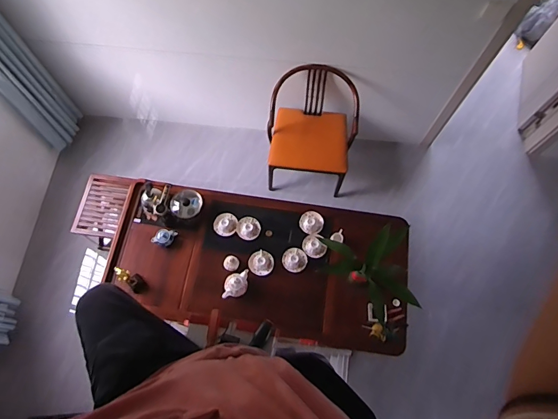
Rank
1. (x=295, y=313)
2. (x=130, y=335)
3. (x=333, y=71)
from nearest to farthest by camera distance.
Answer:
(x=130, y=335), (x=295, y=313), (x=333, y=71)

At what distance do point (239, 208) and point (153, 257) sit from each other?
52.8 cm

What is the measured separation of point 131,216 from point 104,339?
1.478 metres

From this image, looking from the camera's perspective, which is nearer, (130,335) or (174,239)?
(130,335)

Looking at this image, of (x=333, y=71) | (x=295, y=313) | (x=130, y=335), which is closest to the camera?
(x=130, y=335)

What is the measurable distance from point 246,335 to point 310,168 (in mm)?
2046

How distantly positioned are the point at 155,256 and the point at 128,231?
0.662 ft

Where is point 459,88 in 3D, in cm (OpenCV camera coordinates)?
(113.2, -75.8, 245.0)

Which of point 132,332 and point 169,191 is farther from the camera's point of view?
point 169,191

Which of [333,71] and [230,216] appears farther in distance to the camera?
[333,71]

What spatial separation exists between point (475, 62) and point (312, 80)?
0.957 meters

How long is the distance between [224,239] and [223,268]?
16.8cm

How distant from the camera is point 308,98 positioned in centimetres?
260.4

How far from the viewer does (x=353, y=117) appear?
2569 millimetres

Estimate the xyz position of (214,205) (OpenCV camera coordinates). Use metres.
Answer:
(-0.353, -0.021, 2.134)

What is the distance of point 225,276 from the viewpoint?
200.2cm

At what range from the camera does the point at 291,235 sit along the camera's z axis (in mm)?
2123

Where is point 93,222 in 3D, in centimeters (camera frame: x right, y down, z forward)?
(-123.5, 8.7, 257.7)

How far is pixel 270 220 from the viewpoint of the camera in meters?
2.145

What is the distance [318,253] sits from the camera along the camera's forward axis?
6.780 ft

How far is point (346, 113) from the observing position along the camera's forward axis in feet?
8.483

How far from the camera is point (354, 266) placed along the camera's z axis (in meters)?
1.894

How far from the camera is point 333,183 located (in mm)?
2935
